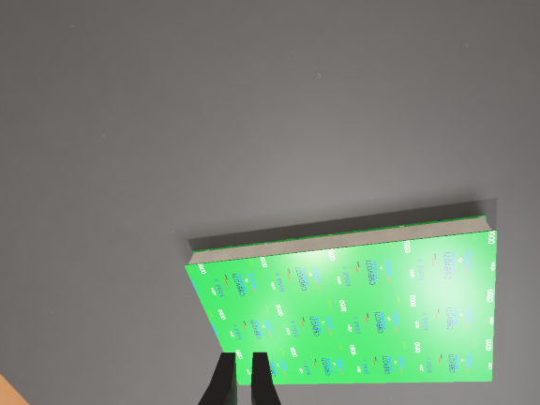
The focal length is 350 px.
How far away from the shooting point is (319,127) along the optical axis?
254mm

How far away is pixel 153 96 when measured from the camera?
261mm

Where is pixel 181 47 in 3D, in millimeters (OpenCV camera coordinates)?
(-61, -107, 240)

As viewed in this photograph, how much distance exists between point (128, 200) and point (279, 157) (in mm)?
143

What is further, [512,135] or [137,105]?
[137,105]

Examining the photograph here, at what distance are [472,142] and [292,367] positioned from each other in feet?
0.872

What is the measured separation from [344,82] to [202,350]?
0.325 m

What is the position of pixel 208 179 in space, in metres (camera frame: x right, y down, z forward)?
(-0.051, -0.019, 0.290)

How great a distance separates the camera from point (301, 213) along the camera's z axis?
11.54 inches

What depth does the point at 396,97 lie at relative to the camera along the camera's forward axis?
0.775ft

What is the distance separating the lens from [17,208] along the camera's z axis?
1.109 ft

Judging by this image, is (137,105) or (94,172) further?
(94,172)

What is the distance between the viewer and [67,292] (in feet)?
1.278

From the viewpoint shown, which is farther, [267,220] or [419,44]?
[267,220]

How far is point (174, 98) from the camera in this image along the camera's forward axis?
0.852 ft

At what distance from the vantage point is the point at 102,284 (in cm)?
37.4

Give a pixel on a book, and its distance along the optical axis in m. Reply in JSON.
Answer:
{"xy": [357, 304], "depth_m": 0.305}

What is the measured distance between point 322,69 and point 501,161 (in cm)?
14.0
